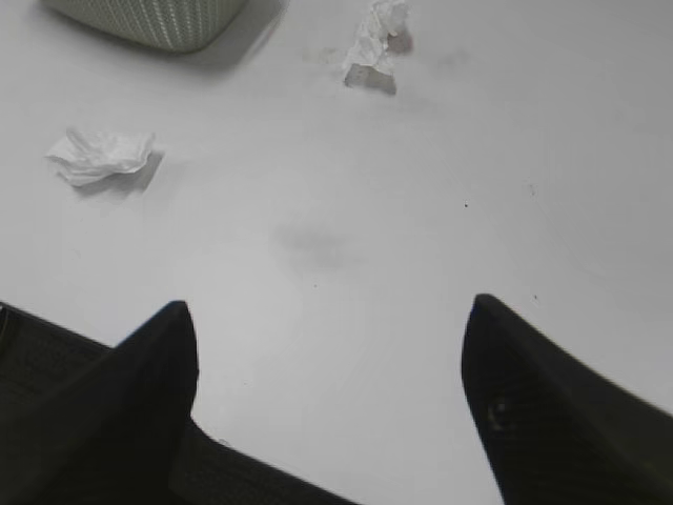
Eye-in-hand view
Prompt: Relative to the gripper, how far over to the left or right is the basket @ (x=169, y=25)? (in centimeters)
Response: 12.0 cm to the left.

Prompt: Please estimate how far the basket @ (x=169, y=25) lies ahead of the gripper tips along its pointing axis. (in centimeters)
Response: 33.6 cm.

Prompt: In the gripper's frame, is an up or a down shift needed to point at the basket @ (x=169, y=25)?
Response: Up.

